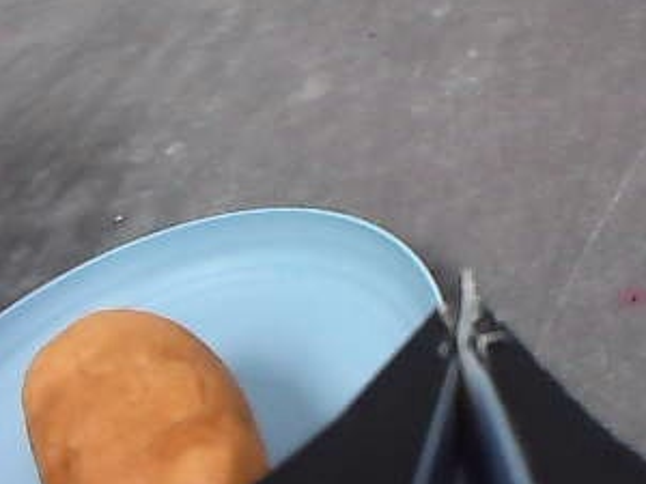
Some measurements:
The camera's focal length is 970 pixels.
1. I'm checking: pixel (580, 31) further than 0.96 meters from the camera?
No
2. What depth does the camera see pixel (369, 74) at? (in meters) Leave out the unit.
0.488
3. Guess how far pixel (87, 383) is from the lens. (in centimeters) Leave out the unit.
27.1
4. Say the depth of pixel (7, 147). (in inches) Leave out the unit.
22.5
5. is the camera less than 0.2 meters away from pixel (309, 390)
No
